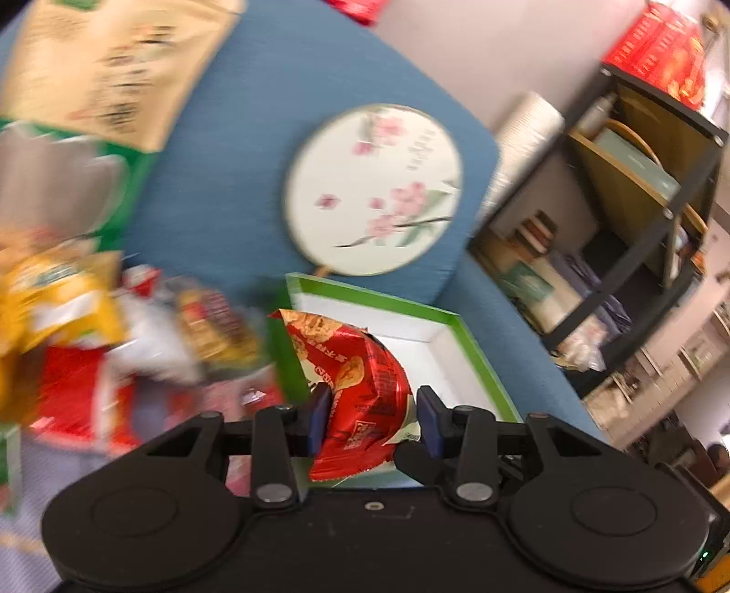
more distant of pixel x=119, y=281 / pixel x=481, y=330	pixel x=481, y=330
more distant of pixel x=351, y=520 / pixel x=497, y=355	pixel x=497, y=355
more distant of pixel x=504, y=137 / pixel x=213, y=449	pixel x=504, y=137
real distance pixel x=119, y=281 to pixel x=504, y=137 (mm)	560
pixel x=519, y=161 depth (from camera) (mm)	483
point-to-point distance pixel x=213, y=449–pixel x=481, y=330 (mm)	440
